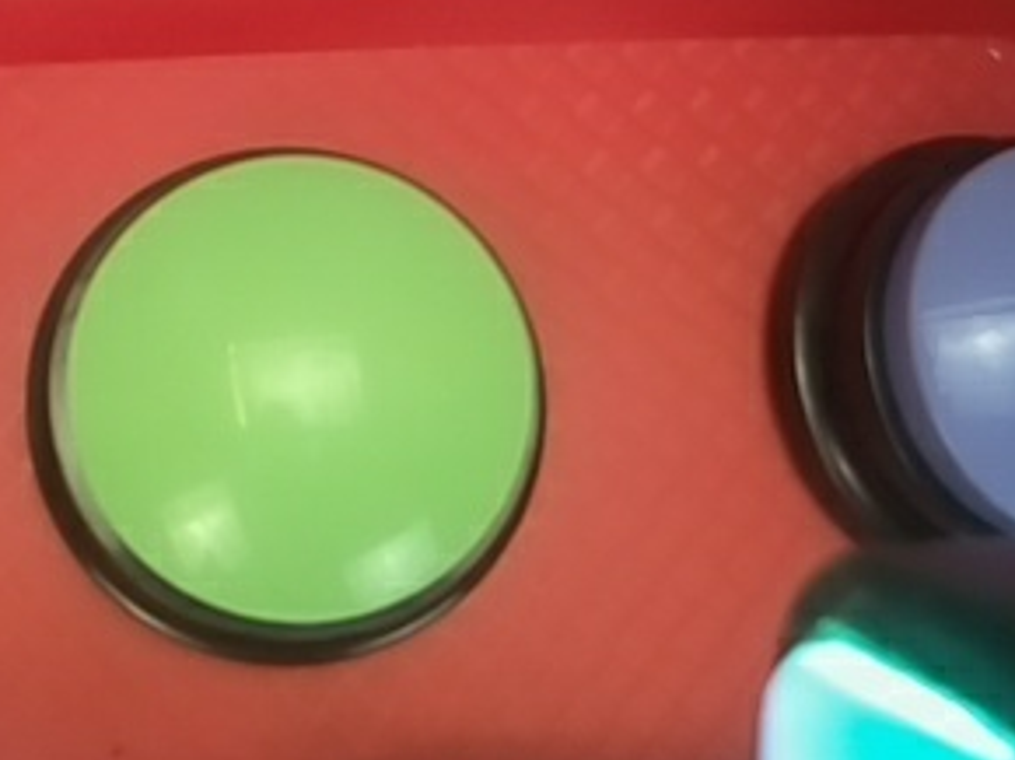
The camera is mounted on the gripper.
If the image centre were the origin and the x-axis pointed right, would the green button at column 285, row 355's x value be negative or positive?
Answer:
negative
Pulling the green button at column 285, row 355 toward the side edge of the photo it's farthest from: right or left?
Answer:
right
